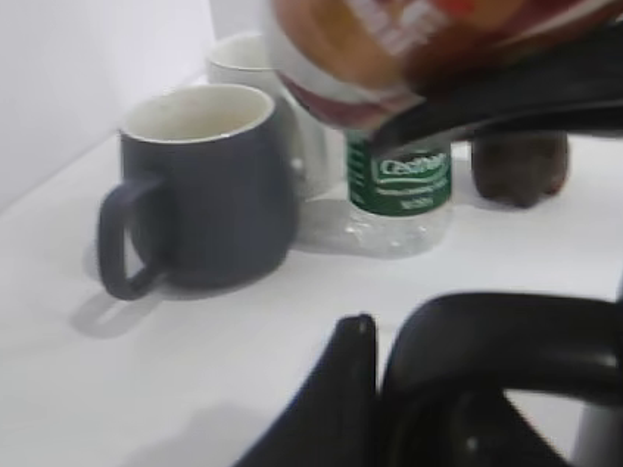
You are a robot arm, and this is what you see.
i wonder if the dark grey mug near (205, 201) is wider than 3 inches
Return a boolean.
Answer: True
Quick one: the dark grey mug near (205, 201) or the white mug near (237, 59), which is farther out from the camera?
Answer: The white mug.
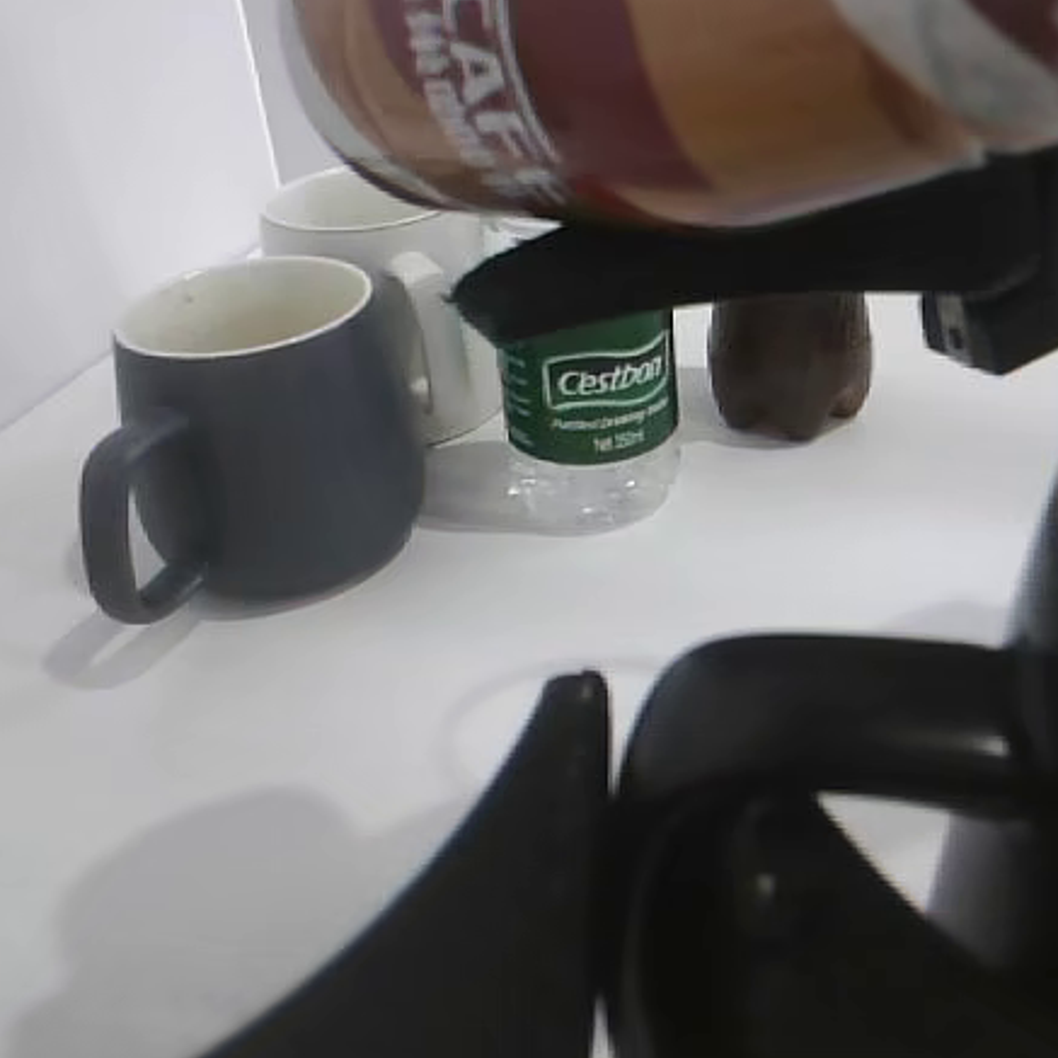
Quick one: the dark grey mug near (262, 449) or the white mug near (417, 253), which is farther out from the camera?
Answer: The white mug.
